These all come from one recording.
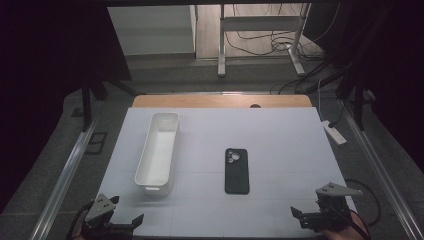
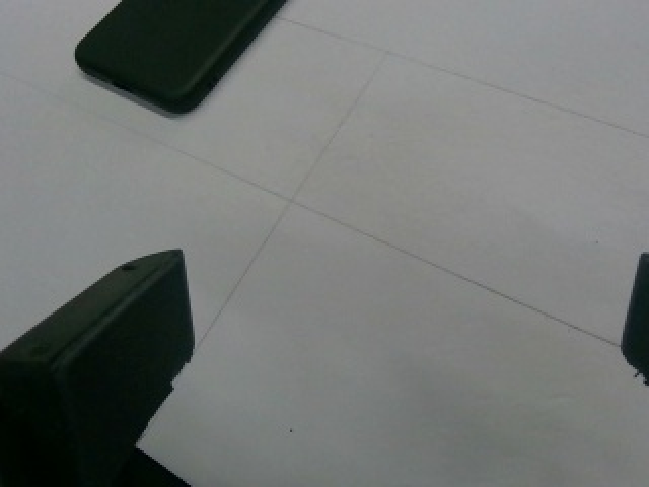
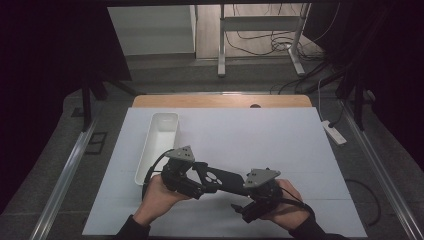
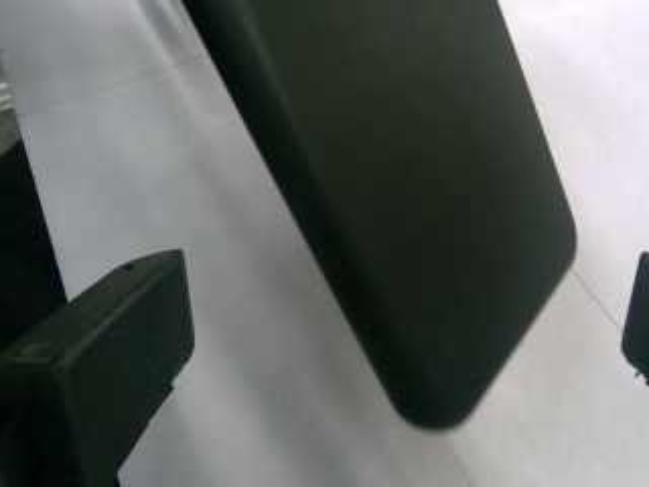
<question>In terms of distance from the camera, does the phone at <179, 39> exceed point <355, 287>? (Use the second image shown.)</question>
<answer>yes</answer>
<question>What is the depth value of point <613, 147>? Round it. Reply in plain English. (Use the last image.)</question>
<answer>The range from the camera to point <613, 147> is 9 in.</answer>
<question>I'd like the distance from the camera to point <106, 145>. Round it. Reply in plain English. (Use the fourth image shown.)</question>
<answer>In camera coordinates, point <106, 145> has a depth of 9 in.</answer>
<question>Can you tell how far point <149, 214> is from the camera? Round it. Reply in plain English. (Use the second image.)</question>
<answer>Point <149, 214> has a depth from the camera of 8 in.</answer>
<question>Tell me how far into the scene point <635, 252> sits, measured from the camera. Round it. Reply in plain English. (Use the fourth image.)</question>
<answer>As far as I can tell, point <635, 252> is 8 in from the camera.</answer>
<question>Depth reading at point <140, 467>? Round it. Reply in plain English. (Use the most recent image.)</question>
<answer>Point <140, 467> is at a depth of 7 in.</answer>
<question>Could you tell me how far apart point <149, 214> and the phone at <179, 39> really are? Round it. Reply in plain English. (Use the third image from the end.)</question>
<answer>The segment joining point <149, 214> and the phone at <179, 39> has a length of 4 in.</answer>
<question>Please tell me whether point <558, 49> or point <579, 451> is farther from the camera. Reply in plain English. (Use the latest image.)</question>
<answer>Seen from the camera, of point <558, 49> and point <579, 451> the further one is point <558, 49>.</answer>
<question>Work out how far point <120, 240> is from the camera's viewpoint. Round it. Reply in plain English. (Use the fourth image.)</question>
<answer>Point <120, 240> has a depth from the camera of 8 in.</answer>
